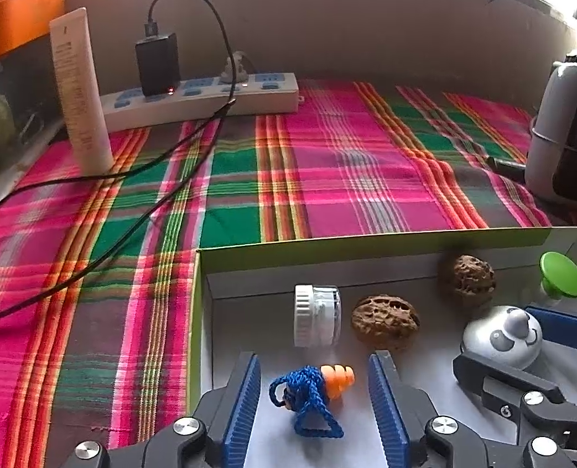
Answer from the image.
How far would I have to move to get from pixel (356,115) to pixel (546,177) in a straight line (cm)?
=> ~20.1 cm
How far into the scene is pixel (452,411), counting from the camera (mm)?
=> Depth: 121 mm.
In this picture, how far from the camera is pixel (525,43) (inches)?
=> Pixel (525,43) sits about 17.2 in away.
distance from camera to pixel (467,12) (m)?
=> Maybe 0.412 m.
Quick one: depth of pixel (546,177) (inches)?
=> 8.8 in, roughly.
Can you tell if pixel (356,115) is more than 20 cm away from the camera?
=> Yep.
